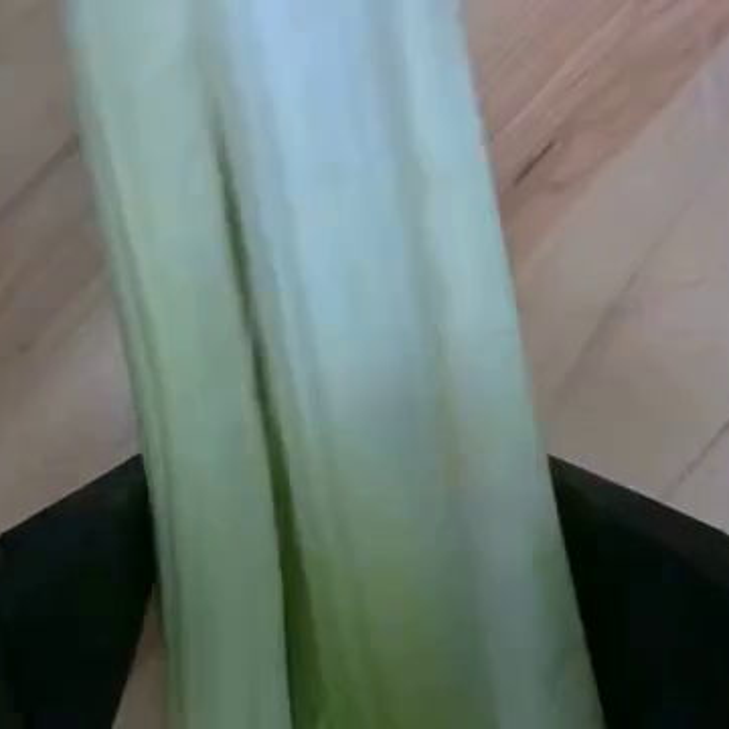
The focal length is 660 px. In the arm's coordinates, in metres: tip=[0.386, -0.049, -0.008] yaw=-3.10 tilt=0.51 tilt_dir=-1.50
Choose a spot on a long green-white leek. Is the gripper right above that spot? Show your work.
Long green-white leek: pixel (369, 596)
Going straight down, the gripper lands at: (340, 485)
Error right in the image ≈ 0.001 m
Error up in the image ≈ -0.014 m
Image right, in the arm's axes = (cos(yaw), sin(yaw)) = (cos(-3.10), sin(-3.10)) = (-0.999, -0.042)
Image up, in the arm's axes = (-sin(yaw), cos(yaw)) = (0.042, -0.999)
Move = error right · image right + error up · image up = 0.001 · (-0.999, -0.042) + (-0.014) · (0.042, -0.999) = (-0.002, 0.014) m
Goal = tip + move = (0.386, -0.049) + (-0.002, 0.014) = (0.384, -0.035) m
Distance to move = √((-0.002)² + 0.014²) = 0.014 m
Lined up (within 0.02 m)? 0.014 < 0.02, so yes
